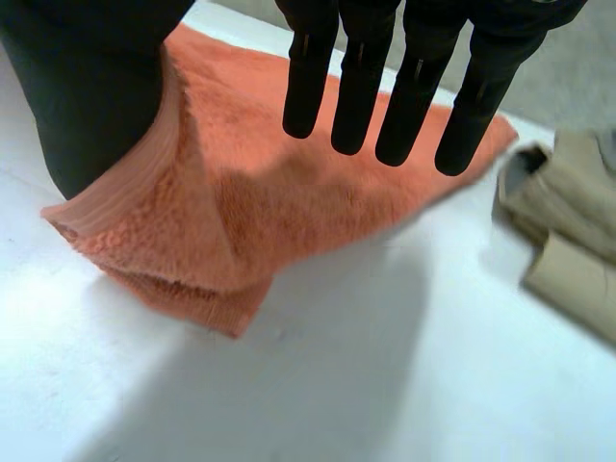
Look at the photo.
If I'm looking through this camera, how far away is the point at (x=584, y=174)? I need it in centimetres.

It's about 20.6 centimeters away.

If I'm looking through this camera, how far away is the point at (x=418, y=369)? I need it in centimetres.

It's about 15.0 centimeters away.

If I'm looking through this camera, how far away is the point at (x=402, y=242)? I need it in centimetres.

It's about 21.7 centimeters away.

